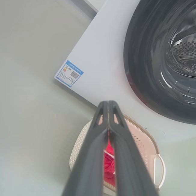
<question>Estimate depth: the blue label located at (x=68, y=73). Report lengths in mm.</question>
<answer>around 544 millimeters</answer>
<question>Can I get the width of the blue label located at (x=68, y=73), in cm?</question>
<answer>around 7.0 centimeters</answer>
